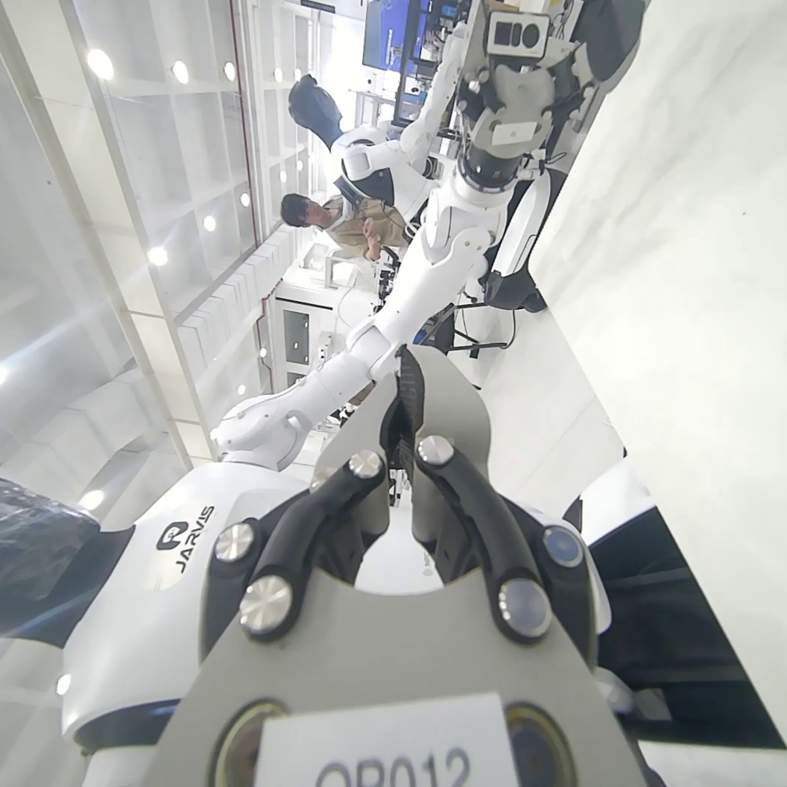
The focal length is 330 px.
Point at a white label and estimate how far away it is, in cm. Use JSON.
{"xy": [452, 741], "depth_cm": 4.3}
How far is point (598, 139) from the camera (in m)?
0.441
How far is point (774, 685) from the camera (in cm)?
18.3
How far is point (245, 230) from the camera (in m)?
4.914
